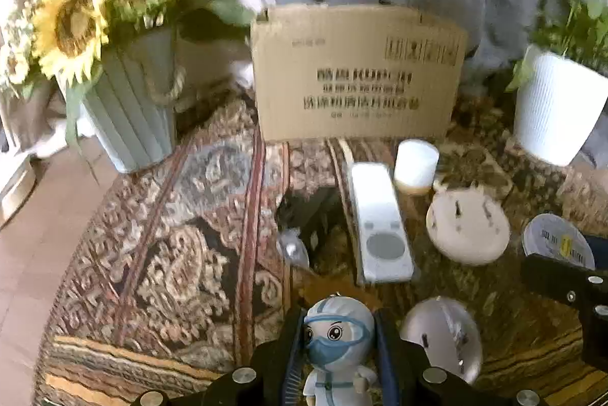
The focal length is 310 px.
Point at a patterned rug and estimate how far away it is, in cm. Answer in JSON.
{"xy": [177, 282], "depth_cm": 21.7}
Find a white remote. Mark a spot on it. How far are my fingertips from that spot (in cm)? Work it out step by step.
Where the fingertips would meet: at (337, 319), depth ≈ 13.1 cm
White remote: at (385, 256), depth ≈ 22.7 cm
Ahead = object depth - fingertip depth = 22.7 - 13.1 = 9.6 cm
Right of the fingertips ≈ 3.5 cm
Down from the fingertips ≈ -2.1 cm
Straight-line distance = sqrt(ahead^2 + right^2 + down^2) = sqrt(9.6^2 + 3.5^2 + (-2.1)^2) = 10.4 cm
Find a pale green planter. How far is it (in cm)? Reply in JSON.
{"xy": [134, 128], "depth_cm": 28.3}
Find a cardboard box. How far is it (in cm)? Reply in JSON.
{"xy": [335, 70], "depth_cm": 29.3}
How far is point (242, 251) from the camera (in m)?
0.24
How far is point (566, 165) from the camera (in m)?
0.36
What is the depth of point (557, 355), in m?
0.18
